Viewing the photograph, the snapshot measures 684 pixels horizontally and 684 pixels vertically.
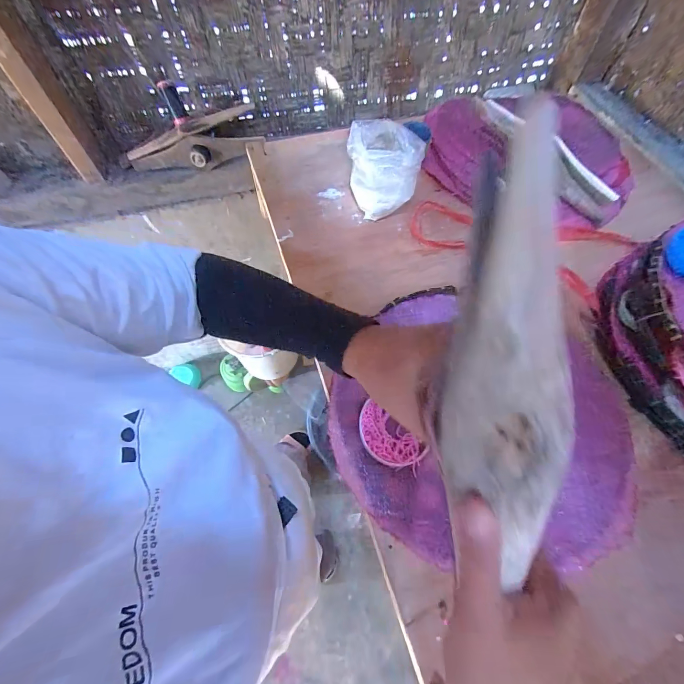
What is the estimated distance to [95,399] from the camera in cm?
22.3

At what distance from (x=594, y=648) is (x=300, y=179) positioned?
721 millimetres

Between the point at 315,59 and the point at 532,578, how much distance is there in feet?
3.154

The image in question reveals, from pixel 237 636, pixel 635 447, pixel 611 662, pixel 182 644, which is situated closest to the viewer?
pixel 182 644

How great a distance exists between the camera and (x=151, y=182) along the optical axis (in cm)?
78.5

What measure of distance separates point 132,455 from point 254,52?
0.869 meters

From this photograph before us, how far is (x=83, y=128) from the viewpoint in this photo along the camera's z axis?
0.743 m

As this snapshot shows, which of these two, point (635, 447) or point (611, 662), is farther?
point (635, 447)

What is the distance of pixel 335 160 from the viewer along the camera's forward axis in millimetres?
610

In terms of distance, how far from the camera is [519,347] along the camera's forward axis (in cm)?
16.1

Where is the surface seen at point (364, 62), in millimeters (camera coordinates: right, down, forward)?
(53, -646, 780)

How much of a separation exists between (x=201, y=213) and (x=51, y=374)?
75.4 centimetres

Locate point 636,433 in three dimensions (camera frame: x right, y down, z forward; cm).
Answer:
(35.7, 11.1, 40.5)

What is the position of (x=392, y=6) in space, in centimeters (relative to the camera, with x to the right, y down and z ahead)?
(10.5, -69.5, 69.9)

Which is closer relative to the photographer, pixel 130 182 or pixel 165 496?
pixel 165 496

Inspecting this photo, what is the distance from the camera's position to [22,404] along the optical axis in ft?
0.615

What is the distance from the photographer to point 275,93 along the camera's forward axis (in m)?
0.795

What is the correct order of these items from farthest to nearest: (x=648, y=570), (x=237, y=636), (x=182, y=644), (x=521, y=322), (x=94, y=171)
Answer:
1. (x=94, y=171)
2. (x=648, y=570)
3. (x=237, y=636)
4. (x=182, y=644)
5. (x=521, y=322)

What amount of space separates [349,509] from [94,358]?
1102mm

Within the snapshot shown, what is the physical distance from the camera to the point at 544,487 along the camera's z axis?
0.552 feet

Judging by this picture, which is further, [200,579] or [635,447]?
[635,447]

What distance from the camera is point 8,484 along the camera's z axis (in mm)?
167

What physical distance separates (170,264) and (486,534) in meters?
0.318
